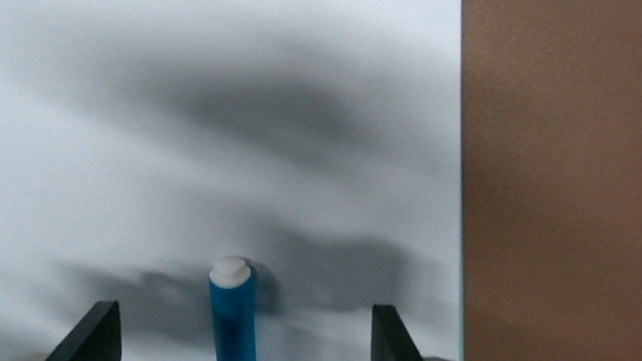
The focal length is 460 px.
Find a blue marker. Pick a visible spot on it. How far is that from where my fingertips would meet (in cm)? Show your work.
Where the fingertips would meet: pixel (250, 318), depth: about 16.4 cm
Blue marker: pixel (231, 279), depth: about 16.7 cm
Ahead = object depth - fingertip depth = 16.7 - 16.4 = 0.3 cm
Right of the fingertips: about -0.7 cm
Down from the fingertips: about -1.3 cm
Distance = sqrt(ahead^2 + right^2 + down^2) = sqrt(0.3^2 + (-0.7)^2 + (-1.3)^2) = 1.5 cm
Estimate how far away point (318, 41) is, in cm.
15.4
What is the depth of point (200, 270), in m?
0.175
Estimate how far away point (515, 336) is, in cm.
18.0
